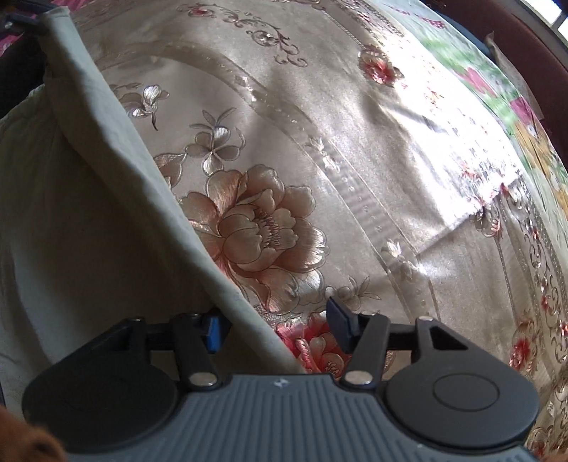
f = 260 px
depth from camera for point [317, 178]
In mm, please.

Approximately 209 mm

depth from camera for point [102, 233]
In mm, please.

Approximately 141 mm

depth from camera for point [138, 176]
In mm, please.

Approximately 114 mm

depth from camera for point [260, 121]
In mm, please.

Approximately 217 mm

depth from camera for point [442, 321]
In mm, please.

Approximately 188 mm

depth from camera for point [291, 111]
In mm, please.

Approximately 227 mm

